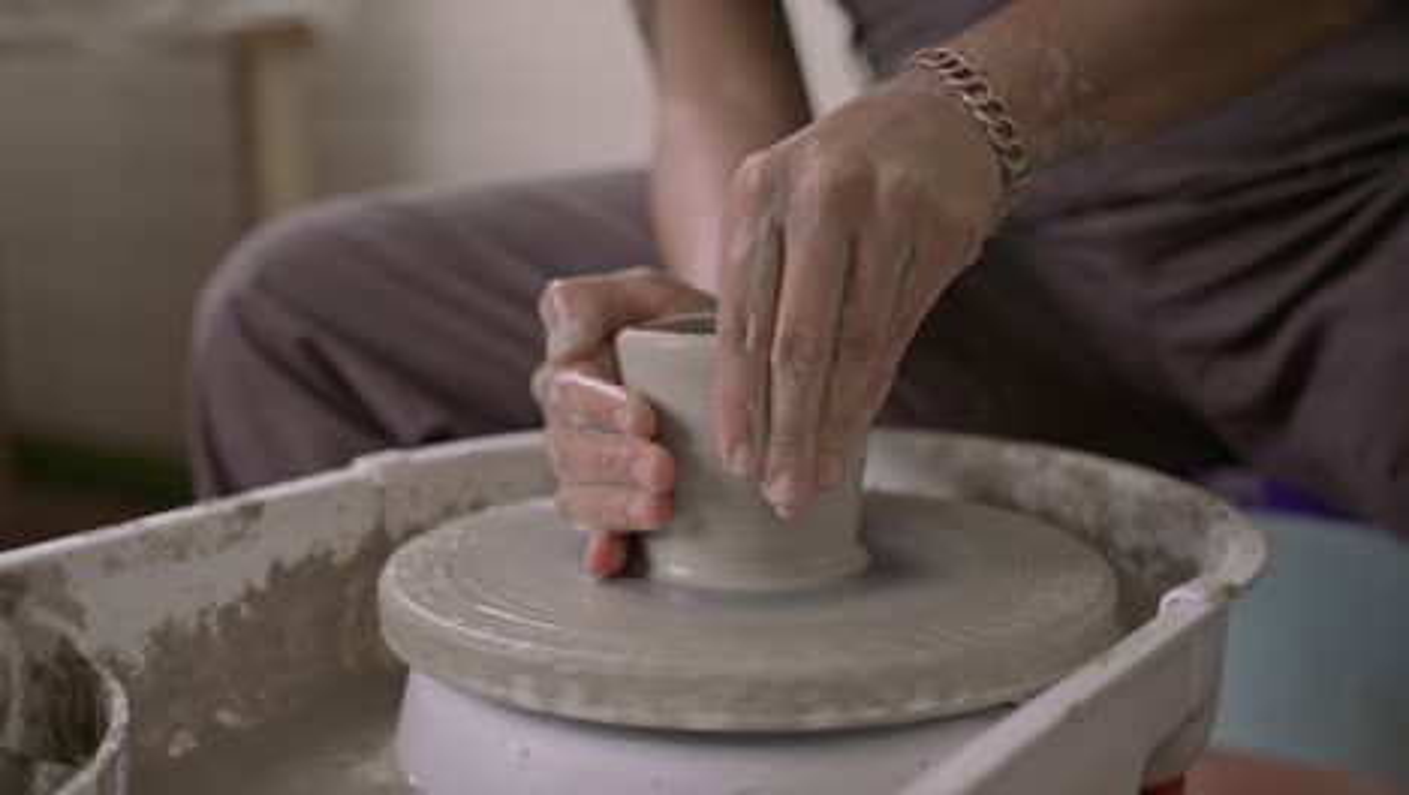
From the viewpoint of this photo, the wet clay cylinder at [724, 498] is 103.5 cm away.
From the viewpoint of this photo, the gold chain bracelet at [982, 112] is 103.0 cm away.
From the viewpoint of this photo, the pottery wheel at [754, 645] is 96.4 cm away.
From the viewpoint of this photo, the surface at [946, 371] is 145.0 cm away.
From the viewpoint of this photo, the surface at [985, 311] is 143.4 cm away.
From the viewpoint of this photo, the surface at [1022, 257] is 141.4 cm away.
